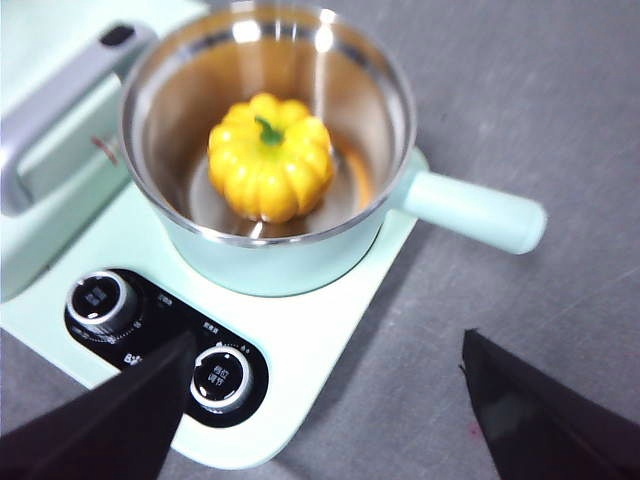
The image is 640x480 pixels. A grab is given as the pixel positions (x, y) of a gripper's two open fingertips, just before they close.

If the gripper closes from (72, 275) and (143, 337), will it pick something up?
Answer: Yes

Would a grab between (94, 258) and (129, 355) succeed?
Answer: Yes

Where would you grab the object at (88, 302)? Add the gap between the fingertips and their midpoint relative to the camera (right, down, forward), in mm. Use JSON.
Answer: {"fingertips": [[66, 268], [152, 344]], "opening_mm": 74, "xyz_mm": [-131, 40, 270]}

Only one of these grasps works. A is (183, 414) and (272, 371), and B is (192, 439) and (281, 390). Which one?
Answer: A

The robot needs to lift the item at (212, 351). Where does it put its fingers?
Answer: [[186, 377], [272, 387]]

